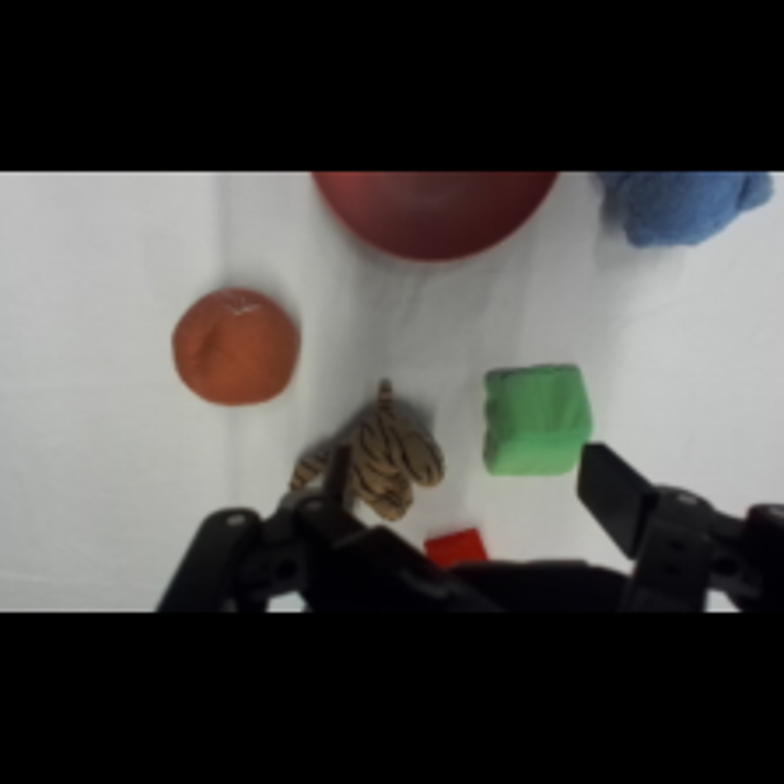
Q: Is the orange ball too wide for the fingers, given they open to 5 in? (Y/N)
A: N
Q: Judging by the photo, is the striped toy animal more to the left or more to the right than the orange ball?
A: right
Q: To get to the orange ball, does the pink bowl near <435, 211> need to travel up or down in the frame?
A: down
